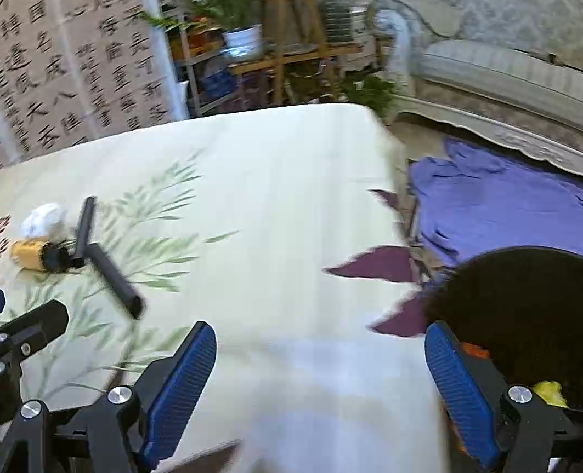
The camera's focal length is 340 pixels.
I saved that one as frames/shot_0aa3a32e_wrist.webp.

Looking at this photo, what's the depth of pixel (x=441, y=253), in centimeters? 97 centimetres.
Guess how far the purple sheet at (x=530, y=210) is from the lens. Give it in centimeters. 105 centimetres.
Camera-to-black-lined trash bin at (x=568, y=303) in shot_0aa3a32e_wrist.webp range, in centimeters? 24 centimetres.
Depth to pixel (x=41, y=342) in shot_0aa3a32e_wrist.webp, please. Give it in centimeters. 13 centimetres.
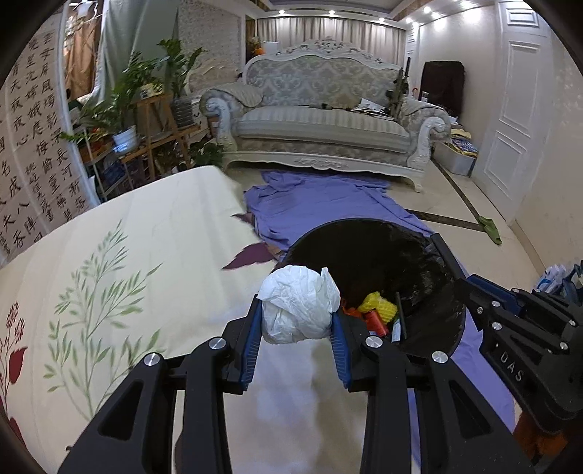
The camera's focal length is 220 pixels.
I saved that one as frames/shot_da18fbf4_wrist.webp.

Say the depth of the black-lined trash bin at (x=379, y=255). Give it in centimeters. 38 centimetres.
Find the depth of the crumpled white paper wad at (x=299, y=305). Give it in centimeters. 10 centimetres.
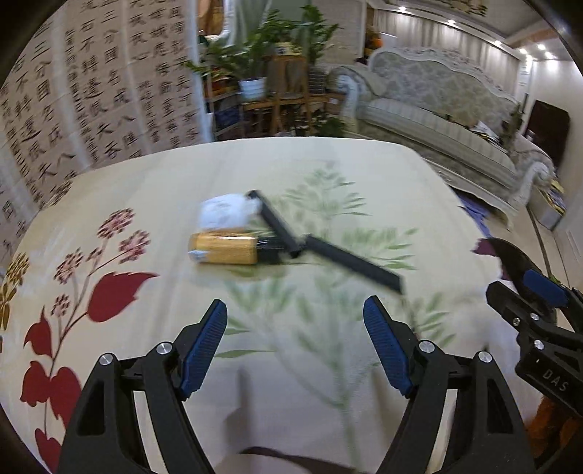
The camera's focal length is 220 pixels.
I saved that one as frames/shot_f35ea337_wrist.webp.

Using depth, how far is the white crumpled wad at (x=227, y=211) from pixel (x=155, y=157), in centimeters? 28 centimetres.
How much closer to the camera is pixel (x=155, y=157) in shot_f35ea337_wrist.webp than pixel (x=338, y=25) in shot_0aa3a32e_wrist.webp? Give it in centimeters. 88 centimetres.
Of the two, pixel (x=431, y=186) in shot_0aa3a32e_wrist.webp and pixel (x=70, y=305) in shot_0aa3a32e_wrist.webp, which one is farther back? Pixel (x=431, y=186) in shot_0aa3a32e_wrist.webp.
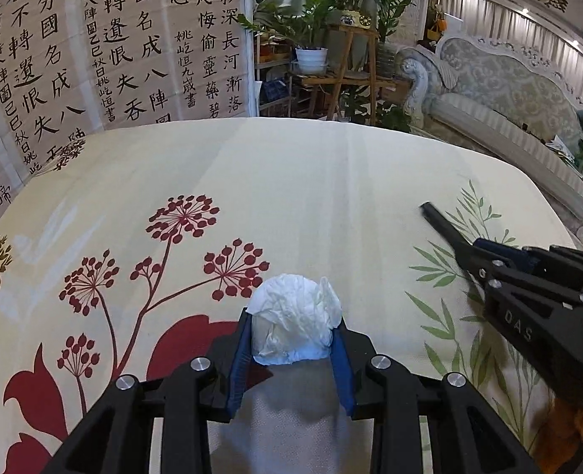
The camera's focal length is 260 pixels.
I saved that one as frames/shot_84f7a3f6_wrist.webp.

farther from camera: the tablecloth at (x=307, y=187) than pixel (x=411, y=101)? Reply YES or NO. NO.
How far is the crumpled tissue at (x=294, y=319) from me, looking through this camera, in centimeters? 10 centimetres.
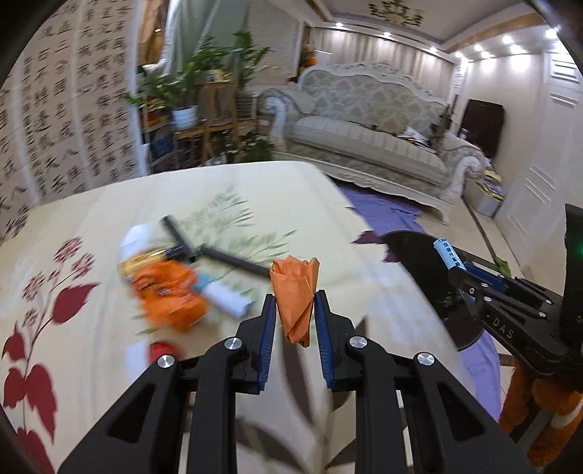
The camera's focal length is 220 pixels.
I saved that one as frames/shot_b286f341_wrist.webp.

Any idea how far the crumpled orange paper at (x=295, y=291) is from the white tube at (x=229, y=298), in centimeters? 9 centimetres.
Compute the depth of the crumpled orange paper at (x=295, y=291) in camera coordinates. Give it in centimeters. 12 centimetres.
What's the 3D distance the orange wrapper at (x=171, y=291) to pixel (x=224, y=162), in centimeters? 152 centimetres.
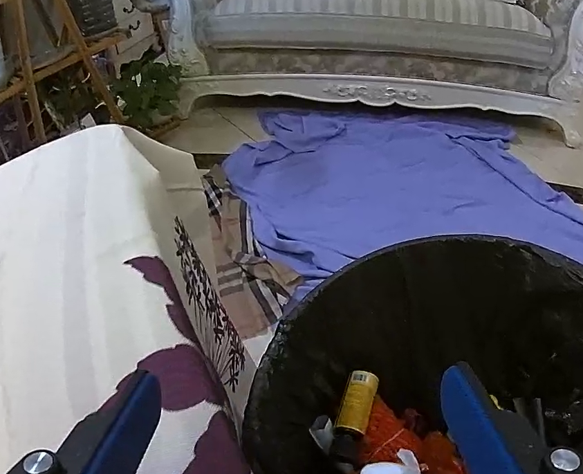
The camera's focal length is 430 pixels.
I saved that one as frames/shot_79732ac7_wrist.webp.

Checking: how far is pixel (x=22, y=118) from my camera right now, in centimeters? 124 centimetres.
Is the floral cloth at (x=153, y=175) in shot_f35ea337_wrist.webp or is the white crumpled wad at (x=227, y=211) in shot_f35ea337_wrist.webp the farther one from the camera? The floral cloth.
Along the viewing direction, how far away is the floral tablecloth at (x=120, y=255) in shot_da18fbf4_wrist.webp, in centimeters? 21 centimetres.
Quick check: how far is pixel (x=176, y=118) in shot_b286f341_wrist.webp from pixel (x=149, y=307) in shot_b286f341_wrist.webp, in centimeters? 132 centimetres.
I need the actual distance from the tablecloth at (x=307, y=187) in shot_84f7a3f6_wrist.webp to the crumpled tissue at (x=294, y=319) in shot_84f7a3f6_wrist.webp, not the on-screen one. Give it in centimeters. 13 centimetres.
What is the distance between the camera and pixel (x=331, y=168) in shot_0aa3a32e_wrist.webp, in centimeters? 27 centimetres.
